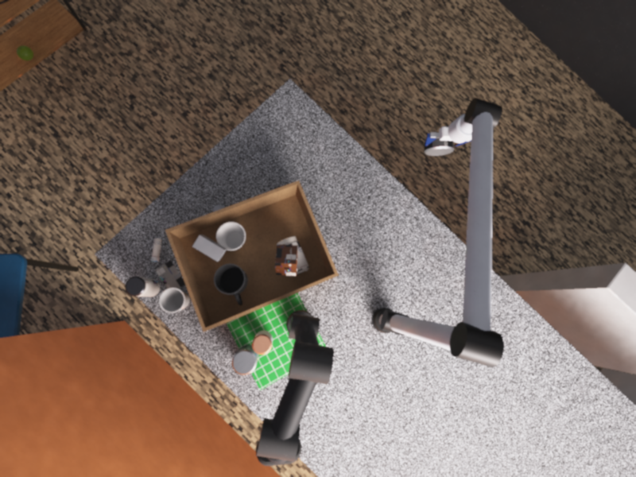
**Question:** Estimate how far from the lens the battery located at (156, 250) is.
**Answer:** About 115.6 cm.

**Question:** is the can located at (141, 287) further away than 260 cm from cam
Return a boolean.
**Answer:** False

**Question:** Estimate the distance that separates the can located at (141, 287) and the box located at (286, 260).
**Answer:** About 38.9 cm.

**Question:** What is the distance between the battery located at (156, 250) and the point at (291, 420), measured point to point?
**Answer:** About 68.6 cm.

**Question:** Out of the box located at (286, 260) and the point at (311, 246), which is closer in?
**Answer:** The box located at (286, 260).

